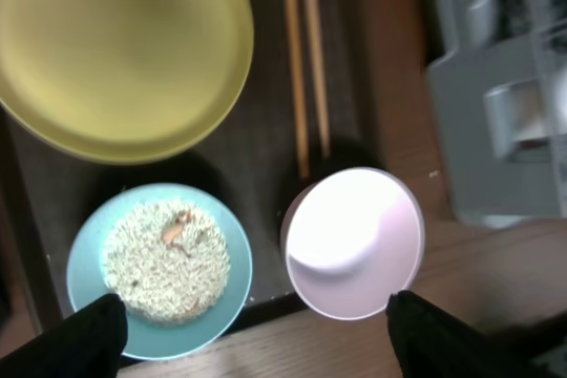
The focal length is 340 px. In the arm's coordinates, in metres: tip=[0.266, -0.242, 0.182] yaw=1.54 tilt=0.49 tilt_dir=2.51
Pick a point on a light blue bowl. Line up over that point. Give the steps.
Light blue bowl: at (158, 342)
Spot straight below the gripper: (187, 221)
Gap right in the image ≈ -0.023 m
Gap up in the image ≈ -0.085 m
Image right, in the arm's axes = (cos(yaw), sin(yaw)) = (cos(1.54), sin(1.54)) = (0.031, 1.000)
Image up, in the arm's axes = (-sin(yaw), cos(yaw)) = (-1.000, 0.031)
Move = gap right × image right + gap up × image up = -0.023 × (0.031, 1.000) + (-0.085) × (-1.000, 0.031) = (0.084, -0.026) m
New position = tip + move = (0.266, -0.242) + (0.084, -0.026) = (0.350, -0.268) m
Length of the move = √(0.084² + (-0.026)²) = 0.088 m
Lined up before moving (within 0.02 m)? 0.088 ≥ 0.02, so no
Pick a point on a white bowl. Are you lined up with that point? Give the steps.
White bowl: at (353, 226)
Spot straight below the gripper: (187, 221)
Gap right in the image ≈ 0.147 m
Gap up in the image ≈ -0.010 m
Image right, in the arm's axes = (cos(yaw), sin(yaw)) = (cos(1.54), sin(1.54)) = (0.031, 1.000)
Image up, in the arm's axes = (-sin(yaw), cos(yaw)) = (-1.000, 0.031)
Move = gap right × image right + gap up × image up = 0.147 × (0.031, 1.000) + (-0.010) × (-1.000, 0.031) = (0.015, 0.147) m
New position = tip + move = (0.266, -0.242) + (0.015, 0.147) = (0.281, -0.095) m
Length of the move = √(0.015² + 0.147²) = 0.148 m
Lined up (within 0.02 m)? 0.148 ≥ 0.02, so no
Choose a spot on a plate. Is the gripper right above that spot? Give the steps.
Plate: at (116, 74)
Spot straight below the gripper: (187, 221)
Gap right in the image ≈ -0.051 m
Gap up in the image ≈ 0.109 m
Image right, in the arm's axes = (cos(yaw), sin(yaw)) = (cos(1.54), sin(1.54)) = (0.031, 1.000)
Image up, in the arm's axes = (-sin(yaw), cos(yaw)) = (-1.000, 0.031)
Move = gap right × image right + gap up × image up = -0.051 × (0.031, 1.000) + 0.109 × (-1.000, 0.031) = (-0.111, -0.048) m
New position = tip + move = (0.266, -0.242) + (-0.111, -0.048) = (0.155, -0.290) m
Length of the move = √((-0.111)² + (-0.048)²) = 0.121 m
Lined up (within 0.02 m)? 0.121 ≥ 0.02, so no
